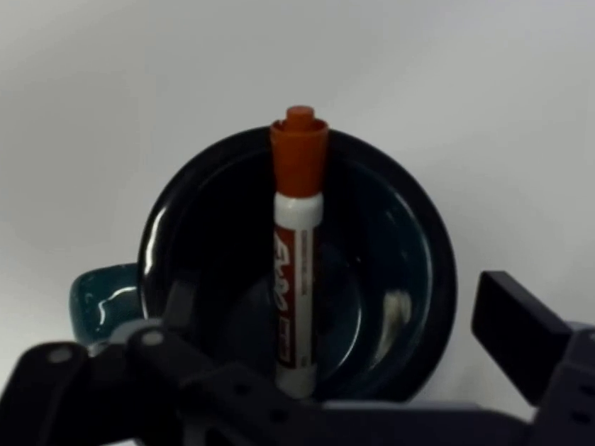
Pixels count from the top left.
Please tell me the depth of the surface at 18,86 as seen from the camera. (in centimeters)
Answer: It's about 27.6 cm away.
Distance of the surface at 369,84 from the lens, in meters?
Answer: It's roughly 0.302 m from the lens.
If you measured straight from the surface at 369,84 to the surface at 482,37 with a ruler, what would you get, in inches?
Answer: It's about 3.0 in.
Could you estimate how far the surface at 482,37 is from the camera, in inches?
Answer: It's roughly 12.6 in from the lens.
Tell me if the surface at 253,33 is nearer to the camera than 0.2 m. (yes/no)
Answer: no
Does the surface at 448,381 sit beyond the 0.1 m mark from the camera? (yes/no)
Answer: yes
